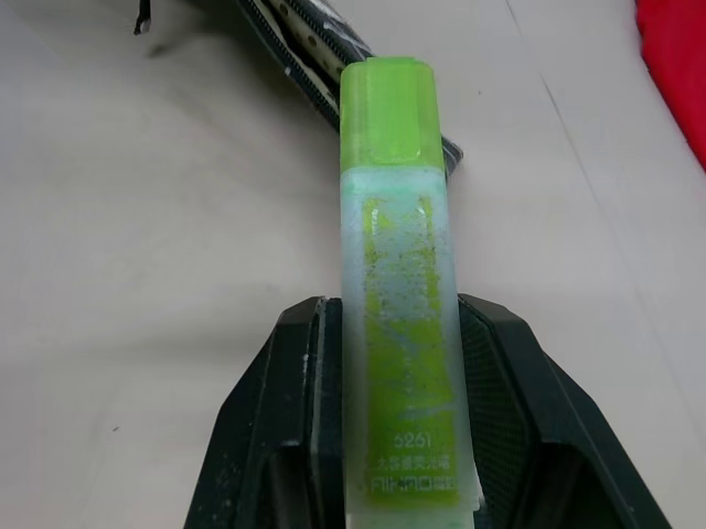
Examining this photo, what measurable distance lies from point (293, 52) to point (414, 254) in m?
0.115

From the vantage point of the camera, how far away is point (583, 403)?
0.207ft

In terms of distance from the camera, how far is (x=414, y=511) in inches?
3.01

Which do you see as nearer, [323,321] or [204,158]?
[323,321]

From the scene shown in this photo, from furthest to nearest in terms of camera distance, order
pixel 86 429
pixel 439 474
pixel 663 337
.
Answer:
pixel 663 337 → pixel 86 429 → pixel 439 474

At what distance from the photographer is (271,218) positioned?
20.6 cm

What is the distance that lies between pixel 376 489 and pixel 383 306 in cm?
3.3

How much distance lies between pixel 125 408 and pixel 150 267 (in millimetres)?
56

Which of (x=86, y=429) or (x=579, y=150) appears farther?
(x=579, y=150)

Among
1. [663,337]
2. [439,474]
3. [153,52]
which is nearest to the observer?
[439,474]

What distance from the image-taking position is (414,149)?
0.322ft

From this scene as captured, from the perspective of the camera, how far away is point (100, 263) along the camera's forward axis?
17.3 cm

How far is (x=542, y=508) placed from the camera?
0.202 feet

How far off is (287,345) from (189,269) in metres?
0.125

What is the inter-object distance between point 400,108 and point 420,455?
0.075 metres

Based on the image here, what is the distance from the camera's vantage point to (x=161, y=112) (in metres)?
0.203

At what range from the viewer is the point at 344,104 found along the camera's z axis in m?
0.106

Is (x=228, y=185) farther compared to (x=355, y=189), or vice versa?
(x=228, y=185)

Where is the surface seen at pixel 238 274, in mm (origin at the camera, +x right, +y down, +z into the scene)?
(-47, 5, 191)

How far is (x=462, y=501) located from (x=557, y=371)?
2.9cm

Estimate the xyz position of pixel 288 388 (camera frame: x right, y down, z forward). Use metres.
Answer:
(-0.009, 0.018, 0.064)

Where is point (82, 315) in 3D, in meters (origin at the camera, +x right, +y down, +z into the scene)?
(-0.101, 0.020, 0.164)

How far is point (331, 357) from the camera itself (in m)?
0.075
